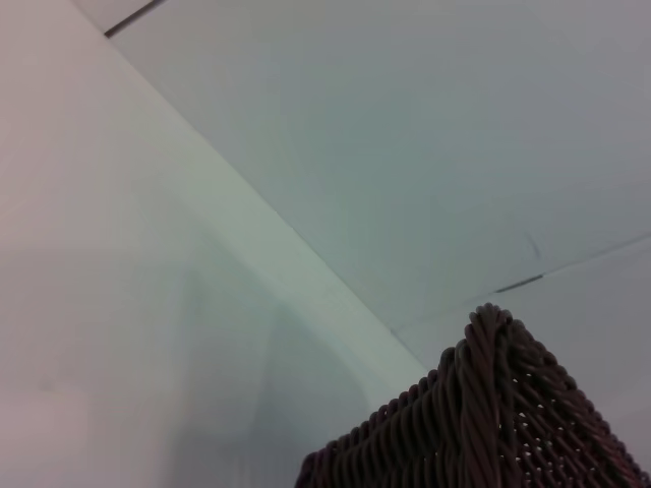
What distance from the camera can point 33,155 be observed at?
26.6 centimetres

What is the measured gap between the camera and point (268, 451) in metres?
0.331

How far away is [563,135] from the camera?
0.421m

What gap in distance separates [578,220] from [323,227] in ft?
0.640

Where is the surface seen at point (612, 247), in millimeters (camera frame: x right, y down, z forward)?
(236, 1, 502)

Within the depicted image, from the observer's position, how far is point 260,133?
420 mm

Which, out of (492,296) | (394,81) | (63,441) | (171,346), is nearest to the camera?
(63,441)

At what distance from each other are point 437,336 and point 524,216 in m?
0.161

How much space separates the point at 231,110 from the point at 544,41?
19.7 centimetres

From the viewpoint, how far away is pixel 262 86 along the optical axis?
1.291ft

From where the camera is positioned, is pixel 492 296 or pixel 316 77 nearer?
pixel 316 77

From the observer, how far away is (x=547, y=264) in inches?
20.32

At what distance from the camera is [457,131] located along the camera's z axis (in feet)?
1.371

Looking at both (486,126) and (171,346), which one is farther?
(486,126)

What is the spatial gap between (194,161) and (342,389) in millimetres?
193

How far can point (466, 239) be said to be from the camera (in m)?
0.495

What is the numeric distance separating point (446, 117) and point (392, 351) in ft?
0.817

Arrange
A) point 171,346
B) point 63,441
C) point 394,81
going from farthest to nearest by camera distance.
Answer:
point 394,81 > point 171,346 > point 63,441

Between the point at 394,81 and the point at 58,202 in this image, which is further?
the point at 394,81

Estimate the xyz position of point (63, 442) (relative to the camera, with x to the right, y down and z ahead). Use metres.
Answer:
(-0.089, 0.069, 0.219)

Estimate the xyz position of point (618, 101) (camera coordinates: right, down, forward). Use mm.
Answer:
(192, -93, 400)

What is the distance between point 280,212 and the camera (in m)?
0.475

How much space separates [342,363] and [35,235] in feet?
0.897
